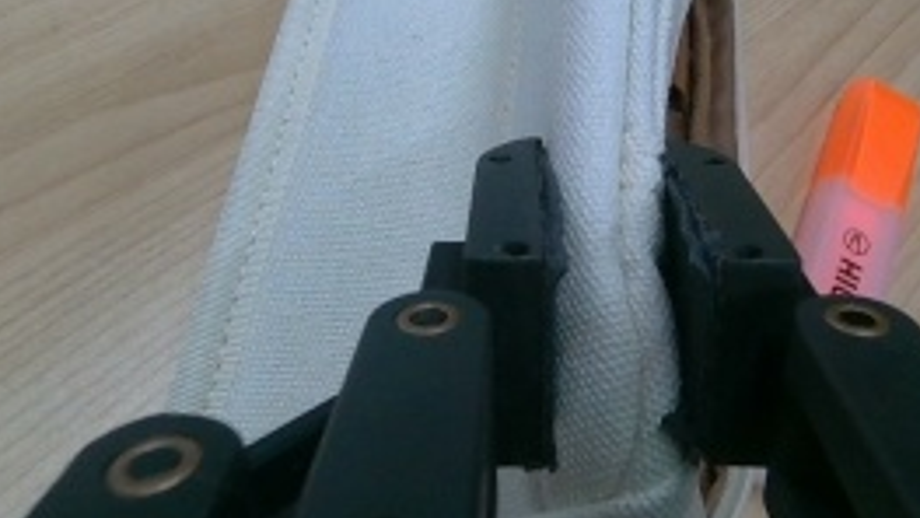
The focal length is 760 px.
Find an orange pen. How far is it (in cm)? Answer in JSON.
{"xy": [848, 232], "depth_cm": 19.2}
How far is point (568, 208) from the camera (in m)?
0.103
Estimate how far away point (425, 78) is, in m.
0.189
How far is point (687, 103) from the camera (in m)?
0.208
